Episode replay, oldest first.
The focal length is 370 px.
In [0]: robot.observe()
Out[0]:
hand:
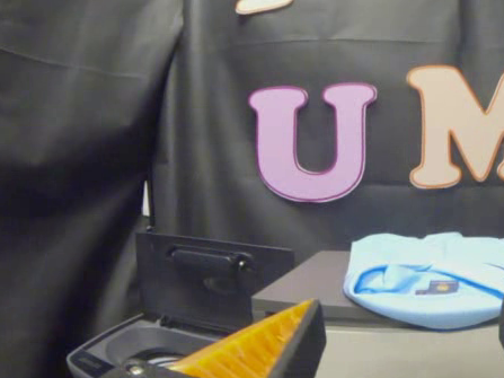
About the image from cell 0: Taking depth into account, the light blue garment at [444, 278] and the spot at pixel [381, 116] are 52.1 centimetres apart.
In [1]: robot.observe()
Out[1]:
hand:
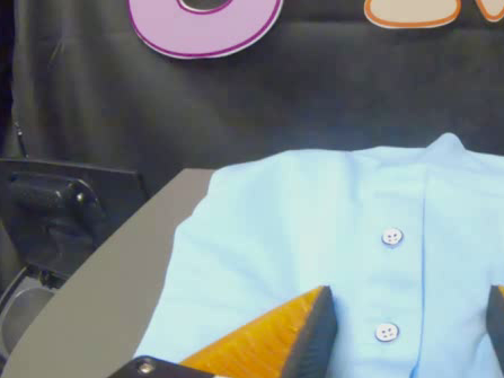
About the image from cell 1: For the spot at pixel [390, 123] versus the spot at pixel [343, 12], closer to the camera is the spot at pixel [343, 12].
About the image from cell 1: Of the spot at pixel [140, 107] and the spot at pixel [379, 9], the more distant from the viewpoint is the spot at pixel [140, 107].
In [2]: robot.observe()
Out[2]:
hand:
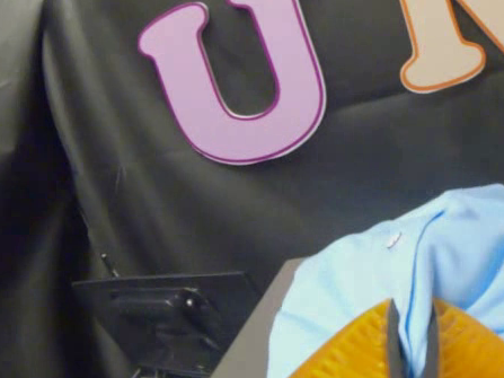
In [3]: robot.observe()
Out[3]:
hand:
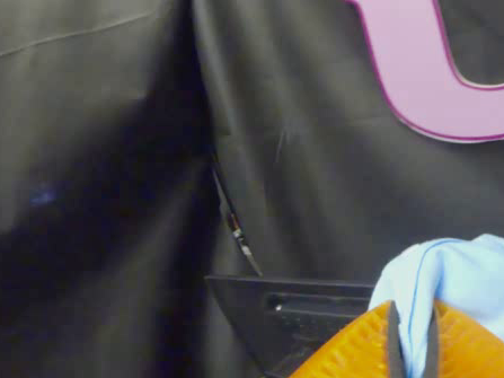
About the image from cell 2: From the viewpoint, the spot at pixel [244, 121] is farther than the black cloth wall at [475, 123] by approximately 14.1 centimetres.
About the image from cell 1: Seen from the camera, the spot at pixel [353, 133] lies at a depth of 46.0 centimetres.
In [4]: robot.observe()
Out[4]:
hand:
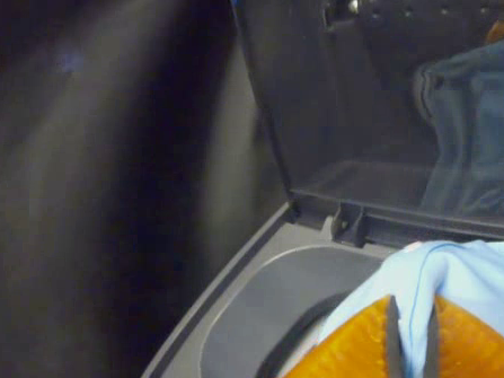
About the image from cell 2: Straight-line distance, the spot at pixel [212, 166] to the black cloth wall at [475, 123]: 39.5 centimetres.
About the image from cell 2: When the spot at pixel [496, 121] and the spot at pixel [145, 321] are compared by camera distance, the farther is the spot at pixel [145, 321].
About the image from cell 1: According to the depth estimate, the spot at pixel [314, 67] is 42.8 centimetres from the camera.
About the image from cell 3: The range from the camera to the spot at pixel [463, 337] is 9.6 centimetres.
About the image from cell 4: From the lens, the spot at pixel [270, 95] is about 25.4 centimetres away.
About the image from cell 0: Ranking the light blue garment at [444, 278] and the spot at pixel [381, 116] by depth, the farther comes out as the spot at pixel [381, 116].
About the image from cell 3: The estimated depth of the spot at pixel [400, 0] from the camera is 35.7 centimetres.
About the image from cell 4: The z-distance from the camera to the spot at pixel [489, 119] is 15.4 centimetres.
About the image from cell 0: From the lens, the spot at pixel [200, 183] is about 91.0 centimetres away.
